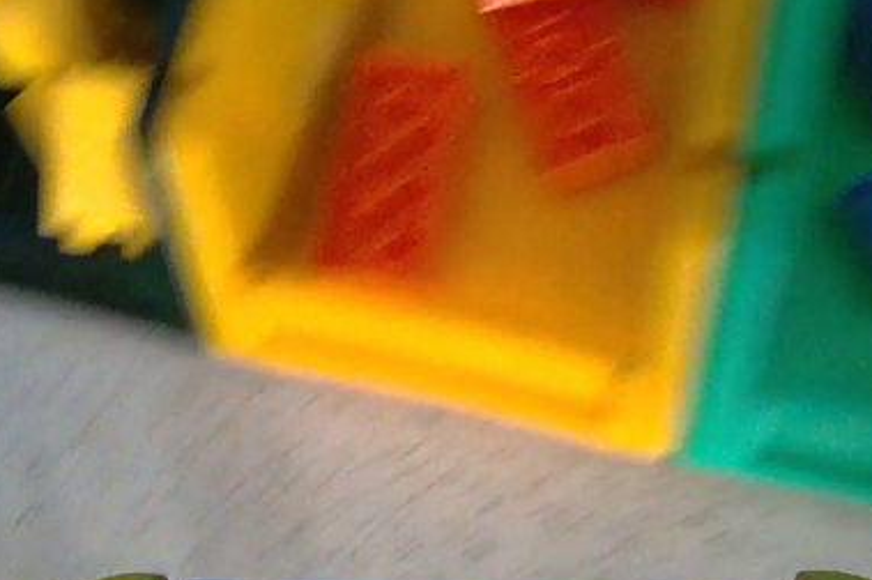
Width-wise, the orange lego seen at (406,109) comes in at 3cm.
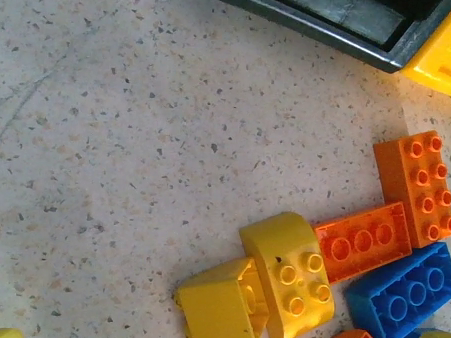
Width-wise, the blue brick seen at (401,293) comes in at 4cm.
